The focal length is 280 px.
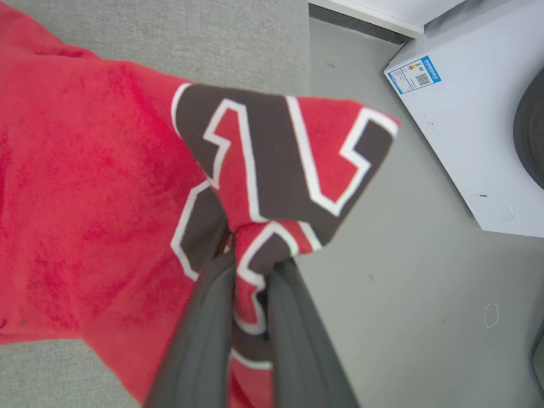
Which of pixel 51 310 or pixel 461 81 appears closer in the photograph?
pixel 51 310

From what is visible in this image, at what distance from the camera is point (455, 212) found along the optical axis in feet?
2.86

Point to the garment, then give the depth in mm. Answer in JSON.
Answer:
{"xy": [25, 186], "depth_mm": 121}

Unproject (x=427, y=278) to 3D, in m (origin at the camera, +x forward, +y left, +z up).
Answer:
(0.824, -0.439, -0.211)

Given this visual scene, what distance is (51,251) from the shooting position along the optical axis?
0.13 m

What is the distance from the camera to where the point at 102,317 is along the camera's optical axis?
0.14 m

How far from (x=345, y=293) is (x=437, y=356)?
1.321ft

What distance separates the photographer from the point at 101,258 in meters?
0.14

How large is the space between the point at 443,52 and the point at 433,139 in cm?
23.8

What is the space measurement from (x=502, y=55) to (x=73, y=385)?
0.80 meters

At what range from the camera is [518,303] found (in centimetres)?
101.3

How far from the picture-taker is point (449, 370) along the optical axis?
0.86m

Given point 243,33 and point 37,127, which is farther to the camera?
point 243,33

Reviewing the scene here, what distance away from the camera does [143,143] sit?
13.1 centimetres

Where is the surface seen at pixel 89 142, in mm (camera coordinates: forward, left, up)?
(124, 87, 30)

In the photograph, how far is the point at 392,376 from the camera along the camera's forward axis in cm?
76.2

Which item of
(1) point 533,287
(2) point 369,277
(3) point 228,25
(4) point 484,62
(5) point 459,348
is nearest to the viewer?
(3) point 228,25
